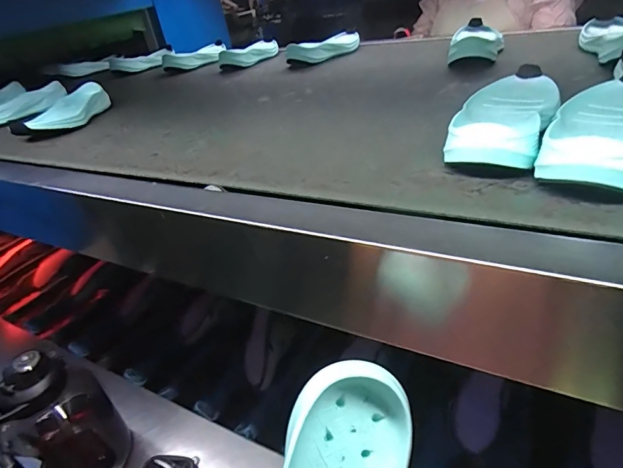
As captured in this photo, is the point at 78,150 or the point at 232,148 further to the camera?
the point at 78,150

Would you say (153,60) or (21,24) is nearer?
(21,24)

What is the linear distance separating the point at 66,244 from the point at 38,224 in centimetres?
4.4

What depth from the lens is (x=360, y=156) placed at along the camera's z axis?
40.2cm

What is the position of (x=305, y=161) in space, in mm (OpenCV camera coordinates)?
(-6, -72, 401)

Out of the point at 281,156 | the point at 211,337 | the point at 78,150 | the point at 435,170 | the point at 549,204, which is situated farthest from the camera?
the point at 211,337

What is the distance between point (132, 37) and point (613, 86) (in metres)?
1.279

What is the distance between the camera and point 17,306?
44.52 inches

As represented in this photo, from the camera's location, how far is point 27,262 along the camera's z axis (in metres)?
1.291

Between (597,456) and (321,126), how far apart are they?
58.7cm

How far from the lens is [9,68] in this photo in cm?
95.2

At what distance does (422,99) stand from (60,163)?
19.18 inches

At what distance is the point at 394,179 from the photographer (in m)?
0.351

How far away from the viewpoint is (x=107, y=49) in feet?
4.073

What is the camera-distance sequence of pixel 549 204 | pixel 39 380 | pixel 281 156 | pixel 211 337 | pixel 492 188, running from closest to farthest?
pixel 549 204, pixel 492 188, pixel 281 156, pixel 39 380, pixel 211 337

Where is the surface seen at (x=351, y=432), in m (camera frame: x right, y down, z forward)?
(0.025, 0.124, 0.253)

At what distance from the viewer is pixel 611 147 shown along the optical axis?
10.08 inches

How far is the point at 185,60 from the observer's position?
40.83 inches

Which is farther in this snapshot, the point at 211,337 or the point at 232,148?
the point at 211,337

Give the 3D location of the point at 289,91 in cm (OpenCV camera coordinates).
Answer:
(-3.5, -23.2, 65.8)

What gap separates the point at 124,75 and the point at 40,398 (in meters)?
0.898

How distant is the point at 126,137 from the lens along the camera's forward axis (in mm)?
610

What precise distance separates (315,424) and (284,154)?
27.3cm
